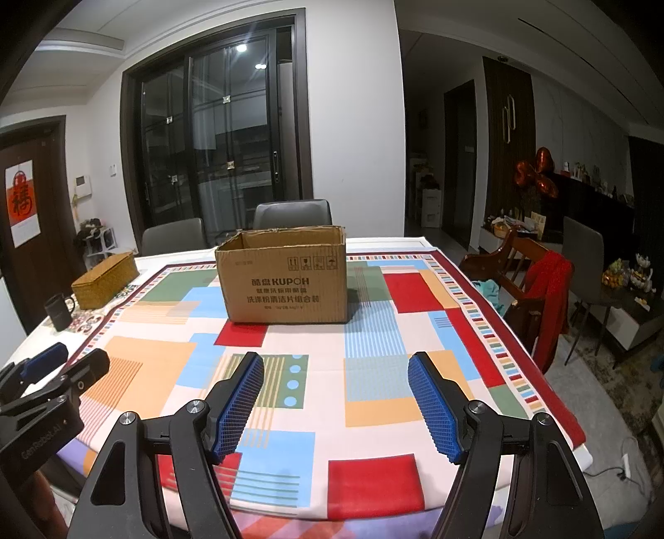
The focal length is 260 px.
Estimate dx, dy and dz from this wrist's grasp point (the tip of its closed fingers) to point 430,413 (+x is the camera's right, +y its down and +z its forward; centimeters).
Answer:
(3.6, 1.3, -4.3)

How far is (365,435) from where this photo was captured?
0.27m

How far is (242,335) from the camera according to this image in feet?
1.47

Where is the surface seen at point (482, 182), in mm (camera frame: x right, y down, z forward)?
(1553, -1090, 2228)

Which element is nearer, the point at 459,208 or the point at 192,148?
the point at 192,148

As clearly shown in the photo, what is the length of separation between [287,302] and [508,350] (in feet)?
1.32

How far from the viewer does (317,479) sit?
0.21 meters

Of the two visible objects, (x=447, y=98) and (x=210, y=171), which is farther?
(x=447, y=98)

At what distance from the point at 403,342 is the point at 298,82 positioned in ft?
5.24

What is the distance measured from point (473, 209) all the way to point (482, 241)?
47.0cm

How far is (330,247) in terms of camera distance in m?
0.40

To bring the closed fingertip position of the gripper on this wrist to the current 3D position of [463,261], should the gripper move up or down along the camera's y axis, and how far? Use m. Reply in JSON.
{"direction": "up", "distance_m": 0.126}

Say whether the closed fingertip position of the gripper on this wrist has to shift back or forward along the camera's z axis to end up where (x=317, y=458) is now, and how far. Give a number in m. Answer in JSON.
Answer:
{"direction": "forward", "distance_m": 0.110}

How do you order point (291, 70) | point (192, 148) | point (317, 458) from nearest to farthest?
point (317, 458) < point (291, 70) < point (192, 148)

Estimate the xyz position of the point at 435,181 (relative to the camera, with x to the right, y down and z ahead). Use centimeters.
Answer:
(146.8, -153.2, 335.4)

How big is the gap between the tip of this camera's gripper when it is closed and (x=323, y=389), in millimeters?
236

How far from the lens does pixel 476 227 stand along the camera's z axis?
2.50m

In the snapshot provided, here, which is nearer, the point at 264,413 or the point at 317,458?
the point at 317,458

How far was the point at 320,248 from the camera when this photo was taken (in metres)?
0.40

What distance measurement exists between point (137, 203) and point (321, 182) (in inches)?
61.31

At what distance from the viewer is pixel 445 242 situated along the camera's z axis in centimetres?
300.6

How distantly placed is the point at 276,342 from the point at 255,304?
0.265ft

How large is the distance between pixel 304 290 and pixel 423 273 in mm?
351

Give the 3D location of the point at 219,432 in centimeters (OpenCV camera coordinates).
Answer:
(-3.7, 4.7, 6.6)

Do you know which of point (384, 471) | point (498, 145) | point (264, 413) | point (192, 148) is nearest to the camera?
point (384, 471)

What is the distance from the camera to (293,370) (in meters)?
0.37

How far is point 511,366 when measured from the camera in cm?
33.1
